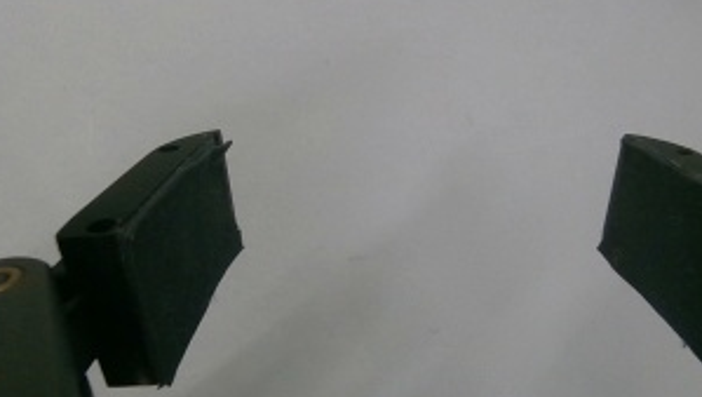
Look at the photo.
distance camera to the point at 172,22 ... 19.4cm
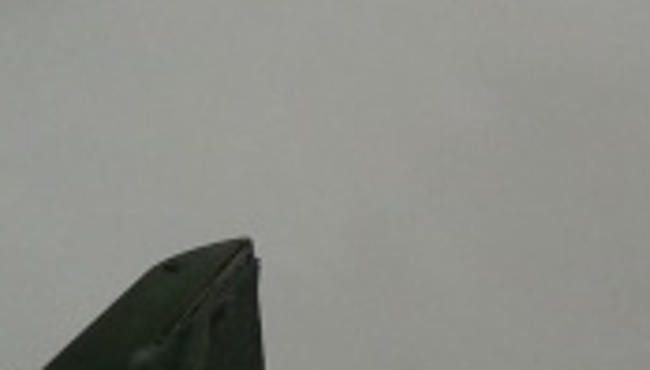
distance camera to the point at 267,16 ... 24.0cm
